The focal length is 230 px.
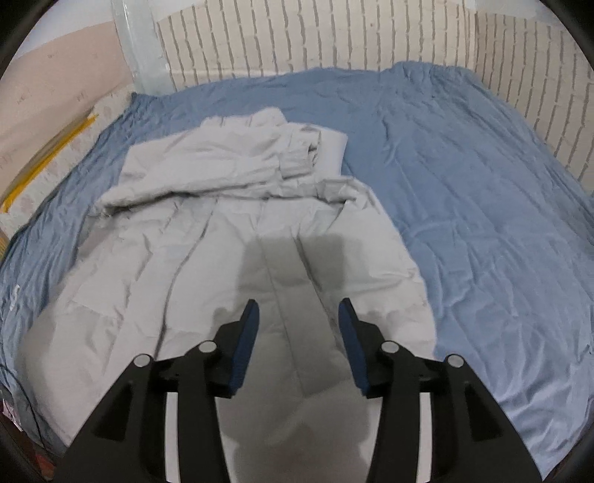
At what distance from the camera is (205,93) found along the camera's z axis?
88.1cm

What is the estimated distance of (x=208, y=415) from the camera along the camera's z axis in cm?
4.6

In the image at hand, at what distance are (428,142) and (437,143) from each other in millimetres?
25

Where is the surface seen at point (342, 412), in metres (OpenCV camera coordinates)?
(0.028, 0.106, 0.114)

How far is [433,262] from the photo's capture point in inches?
9.52

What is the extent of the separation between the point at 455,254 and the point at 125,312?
0.39 meters

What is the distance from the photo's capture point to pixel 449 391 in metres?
0.05

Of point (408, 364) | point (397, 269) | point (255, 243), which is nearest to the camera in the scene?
point (408, 364)

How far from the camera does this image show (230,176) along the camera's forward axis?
0.894ft

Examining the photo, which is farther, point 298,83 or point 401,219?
point 298,83

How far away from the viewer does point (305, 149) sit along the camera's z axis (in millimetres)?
297

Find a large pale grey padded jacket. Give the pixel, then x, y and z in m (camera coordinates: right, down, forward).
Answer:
(223, 242), at (-0.074, -0.004, 0.219)

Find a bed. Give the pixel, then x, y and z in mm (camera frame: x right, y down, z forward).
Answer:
(464, 193), at (288, -89, 309)

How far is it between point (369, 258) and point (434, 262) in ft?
0.42

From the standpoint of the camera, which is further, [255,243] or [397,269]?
[255,243]

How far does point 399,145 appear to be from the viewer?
407mm

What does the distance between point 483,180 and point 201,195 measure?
506 millimetres

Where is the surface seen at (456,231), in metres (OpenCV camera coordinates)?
(0.223, -0.020, 0.265)

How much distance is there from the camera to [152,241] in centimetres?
24.3
